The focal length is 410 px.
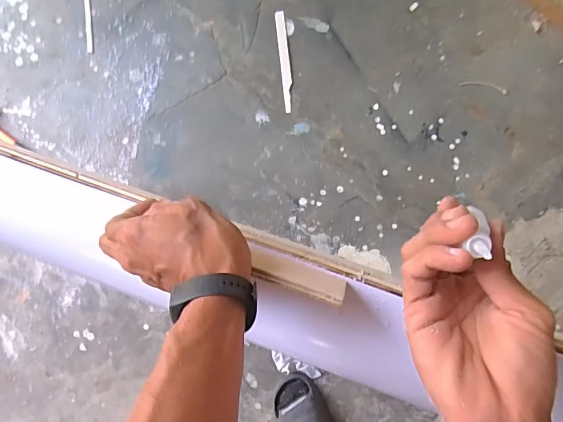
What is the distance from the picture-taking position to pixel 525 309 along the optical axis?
232 mm

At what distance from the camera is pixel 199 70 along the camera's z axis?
104.4cm

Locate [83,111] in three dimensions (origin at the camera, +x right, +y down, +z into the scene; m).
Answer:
(-0.519, -0.261, 1.086)

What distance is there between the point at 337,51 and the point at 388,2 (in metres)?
0.167

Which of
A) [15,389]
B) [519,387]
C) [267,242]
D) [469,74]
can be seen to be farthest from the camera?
[15,389]

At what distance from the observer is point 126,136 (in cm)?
106.3

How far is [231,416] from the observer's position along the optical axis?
0.770ft

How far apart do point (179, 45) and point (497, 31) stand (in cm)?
76.7

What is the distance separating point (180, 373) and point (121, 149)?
941mm

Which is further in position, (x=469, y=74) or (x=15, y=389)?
(x=15, y=389)

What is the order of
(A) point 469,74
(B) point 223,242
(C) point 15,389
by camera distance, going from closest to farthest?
(B) point 223,242
(A) point 469,74
(C) point 15,389

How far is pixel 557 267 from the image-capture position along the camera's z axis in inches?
35.28

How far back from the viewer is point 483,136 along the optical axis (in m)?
0.936

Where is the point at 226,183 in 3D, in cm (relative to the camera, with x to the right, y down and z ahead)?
(-13.7, -6.8, 101.3)

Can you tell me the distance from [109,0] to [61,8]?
0.144 m

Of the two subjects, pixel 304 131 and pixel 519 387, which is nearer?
pixel 519 387

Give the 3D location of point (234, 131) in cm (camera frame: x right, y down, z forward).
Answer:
(-11.6, -19.8, 101.9)

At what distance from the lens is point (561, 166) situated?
90.3cm

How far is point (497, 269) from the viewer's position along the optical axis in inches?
9.53

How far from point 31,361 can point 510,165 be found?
1.272 meters

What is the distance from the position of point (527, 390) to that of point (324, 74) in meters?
0.889

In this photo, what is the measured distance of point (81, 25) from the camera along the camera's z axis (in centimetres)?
112.3
